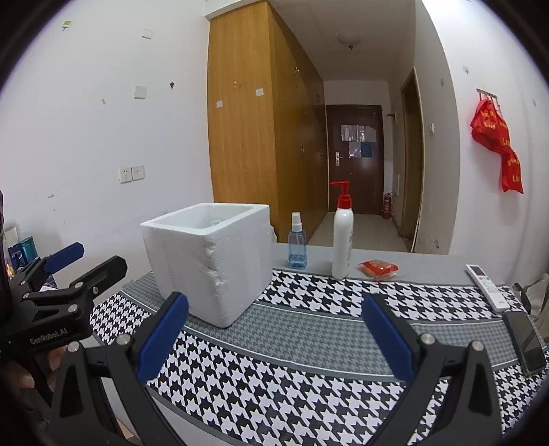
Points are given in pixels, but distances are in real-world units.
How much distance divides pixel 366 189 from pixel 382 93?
1.863 meters

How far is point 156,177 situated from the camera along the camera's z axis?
1.158m

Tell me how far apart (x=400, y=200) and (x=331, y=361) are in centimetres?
303.3

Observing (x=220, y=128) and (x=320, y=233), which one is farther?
(x=320, y=233)

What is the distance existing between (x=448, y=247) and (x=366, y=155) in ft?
9.006

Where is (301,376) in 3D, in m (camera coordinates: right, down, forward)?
(0.033, 0.176, 0.215)

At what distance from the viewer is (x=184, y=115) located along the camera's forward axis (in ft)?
4.154

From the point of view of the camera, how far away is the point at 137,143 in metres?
0.970

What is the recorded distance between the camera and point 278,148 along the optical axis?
4.770ft

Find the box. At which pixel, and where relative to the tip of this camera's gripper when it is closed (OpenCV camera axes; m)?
[213,261], offset (-0.081, 0.000, 0.134)

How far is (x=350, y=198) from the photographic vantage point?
385 mm

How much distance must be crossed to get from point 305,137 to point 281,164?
33.75 inches

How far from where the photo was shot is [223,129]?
1.491m

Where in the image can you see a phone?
(525, 341)

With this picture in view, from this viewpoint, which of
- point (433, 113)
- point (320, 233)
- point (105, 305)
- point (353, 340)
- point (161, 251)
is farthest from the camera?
point (320, 233)

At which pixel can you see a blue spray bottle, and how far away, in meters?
[297, 242], 0.465 meters

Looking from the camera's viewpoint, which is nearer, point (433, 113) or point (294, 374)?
point (294, 374)

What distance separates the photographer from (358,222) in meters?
3.213

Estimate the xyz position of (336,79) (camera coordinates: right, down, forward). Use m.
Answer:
(1.120, -2.805, 2.942)

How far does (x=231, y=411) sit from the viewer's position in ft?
0.549

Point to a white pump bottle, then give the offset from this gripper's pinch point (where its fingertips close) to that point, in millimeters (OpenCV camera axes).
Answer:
[342,237], offset (130, -29, 262)

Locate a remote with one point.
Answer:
[486, 286]

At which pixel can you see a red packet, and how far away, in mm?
(377, 268), 405 mm
